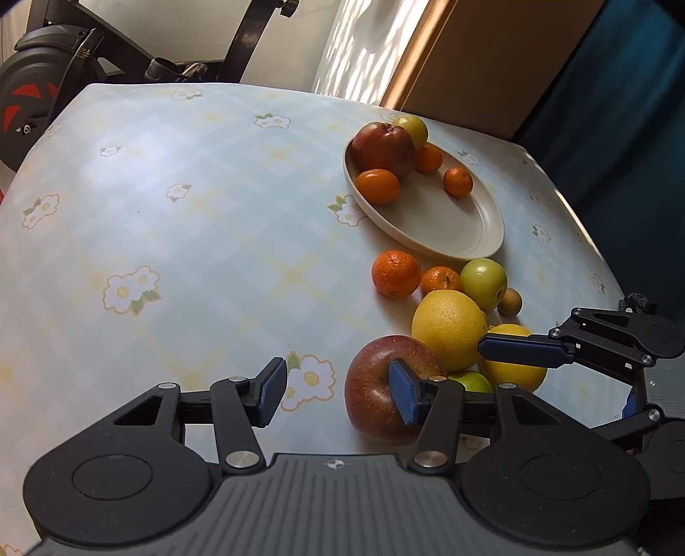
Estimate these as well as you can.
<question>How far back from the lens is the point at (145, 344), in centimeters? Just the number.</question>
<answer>17.9</answer>
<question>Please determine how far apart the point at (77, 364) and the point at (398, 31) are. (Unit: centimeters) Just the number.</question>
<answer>70.2</answer>
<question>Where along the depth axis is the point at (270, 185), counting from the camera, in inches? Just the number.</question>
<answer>11.2</answer>
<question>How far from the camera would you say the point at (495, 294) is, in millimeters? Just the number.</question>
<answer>250</answer>
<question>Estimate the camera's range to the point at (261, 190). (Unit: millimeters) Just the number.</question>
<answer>278</answer>
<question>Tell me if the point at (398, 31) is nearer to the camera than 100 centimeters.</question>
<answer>Yes.</answer>
